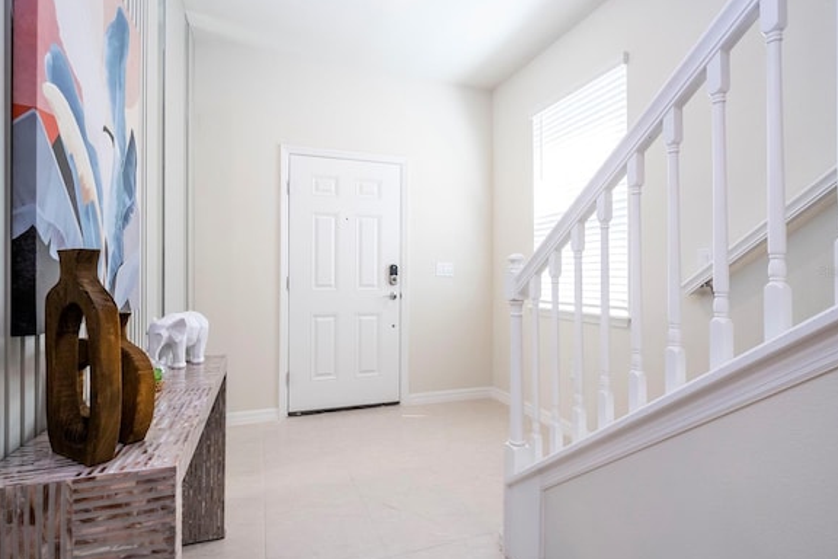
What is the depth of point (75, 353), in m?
0.745
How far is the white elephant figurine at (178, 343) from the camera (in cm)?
154.3
